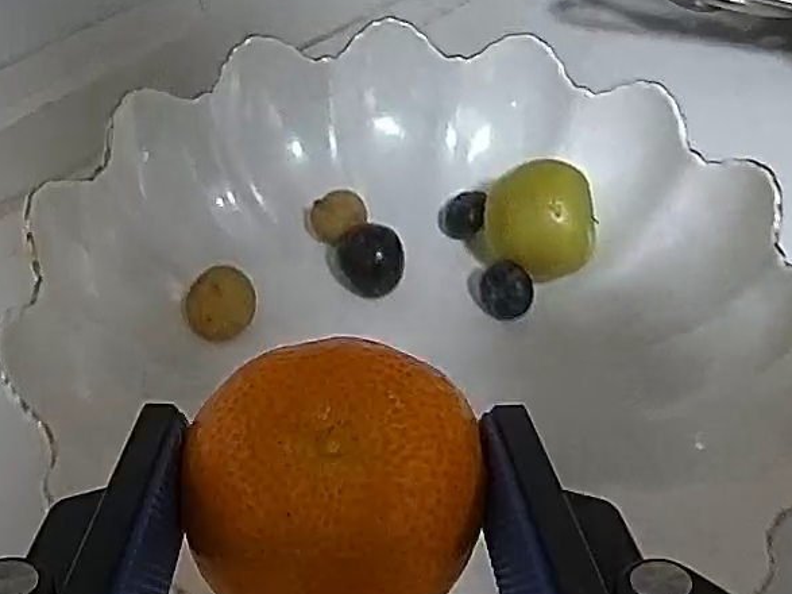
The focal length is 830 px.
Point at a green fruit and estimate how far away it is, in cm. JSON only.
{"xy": [540, 219], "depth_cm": 31.1}
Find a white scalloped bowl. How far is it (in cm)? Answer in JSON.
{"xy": [667, 371], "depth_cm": 29.4}
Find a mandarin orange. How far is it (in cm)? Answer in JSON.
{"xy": [329, 463], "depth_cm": 10.0}
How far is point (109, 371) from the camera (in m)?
0.270
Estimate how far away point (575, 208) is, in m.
0.312
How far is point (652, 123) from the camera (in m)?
0.333
